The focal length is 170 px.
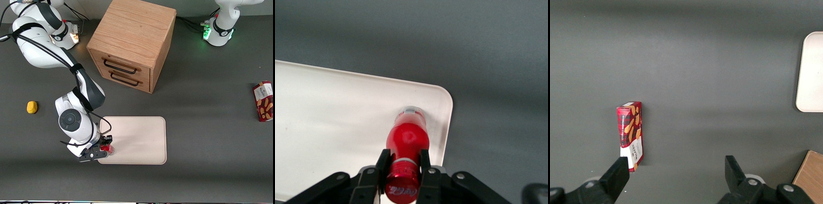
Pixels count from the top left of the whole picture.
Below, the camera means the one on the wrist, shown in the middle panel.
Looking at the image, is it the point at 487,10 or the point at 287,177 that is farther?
the point at 287,177

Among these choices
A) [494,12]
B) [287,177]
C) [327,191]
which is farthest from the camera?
[287,177]

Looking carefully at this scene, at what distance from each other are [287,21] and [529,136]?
503mm

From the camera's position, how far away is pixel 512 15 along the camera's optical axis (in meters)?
0.295

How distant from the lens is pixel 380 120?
30.8 centimetres

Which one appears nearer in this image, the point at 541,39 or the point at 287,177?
the point at 541,39

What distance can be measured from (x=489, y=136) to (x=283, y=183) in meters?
0.406

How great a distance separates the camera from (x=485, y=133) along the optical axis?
1.007ft

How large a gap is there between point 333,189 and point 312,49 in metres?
0.297

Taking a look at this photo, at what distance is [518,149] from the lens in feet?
1.007

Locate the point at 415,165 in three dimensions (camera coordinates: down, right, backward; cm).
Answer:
(5.0, 0.2, -13.0)

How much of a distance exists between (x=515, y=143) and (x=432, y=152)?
157 mm

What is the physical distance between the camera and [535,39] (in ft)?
0.971

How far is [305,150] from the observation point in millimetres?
314

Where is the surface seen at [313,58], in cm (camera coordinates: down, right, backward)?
(-8.3, -18.9, -30.7)

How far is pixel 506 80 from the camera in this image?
0.987ft

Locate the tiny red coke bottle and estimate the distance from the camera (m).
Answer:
[408, 138], 0.161 m

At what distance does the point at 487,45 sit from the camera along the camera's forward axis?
298 mm
